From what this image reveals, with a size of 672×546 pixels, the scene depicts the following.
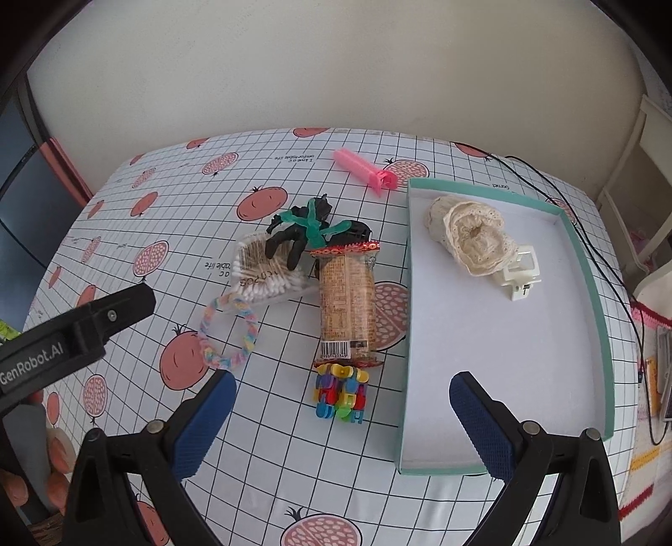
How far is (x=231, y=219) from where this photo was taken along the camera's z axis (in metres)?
0.31

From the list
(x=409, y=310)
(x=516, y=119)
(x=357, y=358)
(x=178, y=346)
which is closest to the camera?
(x=357, y=358)

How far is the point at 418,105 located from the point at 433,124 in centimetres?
4.9

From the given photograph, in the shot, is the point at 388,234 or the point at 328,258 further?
the point at 388,234

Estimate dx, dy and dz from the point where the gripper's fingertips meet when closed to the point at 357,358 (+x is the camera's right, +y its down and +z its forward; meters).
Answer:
(0.012, 0.010, 0.060)

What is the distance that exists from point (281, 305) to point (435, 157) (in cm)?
31.7

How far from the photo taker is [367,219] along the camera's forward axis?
0.28 metres

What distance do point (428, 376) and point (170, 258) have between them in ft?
1.10

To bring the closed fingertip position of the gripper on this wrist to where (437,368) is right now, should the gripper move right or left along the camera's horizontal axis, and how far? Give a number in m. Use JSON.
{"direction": "right", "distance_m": 0.080}

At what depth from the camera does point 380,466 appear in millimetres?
169

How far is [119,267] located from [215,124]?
1.470 feet

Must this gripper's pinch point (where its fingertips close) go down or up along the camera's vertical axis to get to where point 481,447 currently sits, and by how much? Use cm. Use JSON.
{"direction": "down", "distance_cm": 1.7}

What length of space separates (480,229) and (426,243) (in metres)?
0.06

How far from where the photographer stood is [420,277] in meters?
0.24

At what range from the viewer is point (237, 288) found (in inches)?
8.80

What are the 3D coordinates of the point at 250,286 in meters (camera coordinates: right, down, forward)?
(-0.081, -0.009, 0.224)

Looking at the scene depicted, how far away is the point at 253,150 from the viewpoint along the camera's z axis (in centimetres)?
39.5

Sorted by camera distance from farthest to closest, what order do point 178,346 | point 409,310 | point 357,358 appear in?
point 178,346
point 409,310
point 357,358

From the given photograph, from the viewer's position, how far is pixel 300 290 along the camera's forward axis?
229 millimetres

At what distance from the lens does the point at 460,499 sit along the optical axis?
0.14m

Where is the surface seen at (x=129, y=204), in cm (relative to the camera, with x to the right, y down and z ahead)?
(-45.1, -19.7, 38.8)

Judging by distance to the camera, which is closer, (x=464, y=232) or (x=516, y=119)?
(x=464, y=232)

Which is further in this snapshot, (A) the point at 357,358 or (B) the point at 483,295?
(B) the point at 483,295

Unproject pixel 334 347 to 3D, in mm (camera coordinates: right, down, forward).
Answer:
(-4, 38, 190)

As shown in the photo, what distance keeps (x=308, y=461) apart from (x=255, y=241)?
0.20 metres

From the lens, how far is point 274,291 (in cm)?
22.4

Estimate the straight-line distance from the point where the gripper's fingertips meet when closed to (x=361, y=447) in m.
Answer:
0.10
